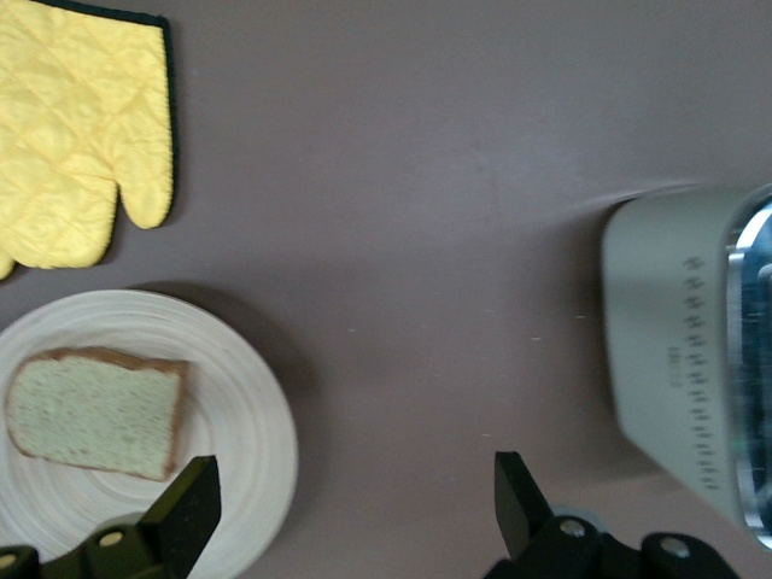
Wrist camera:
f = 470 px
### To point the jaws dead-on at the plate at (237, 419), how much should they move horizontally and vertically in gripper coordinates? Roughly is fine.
13 cm left; 9 cm down

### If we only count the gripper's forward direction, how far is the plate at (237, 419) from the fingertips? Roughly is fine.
around 27 cm

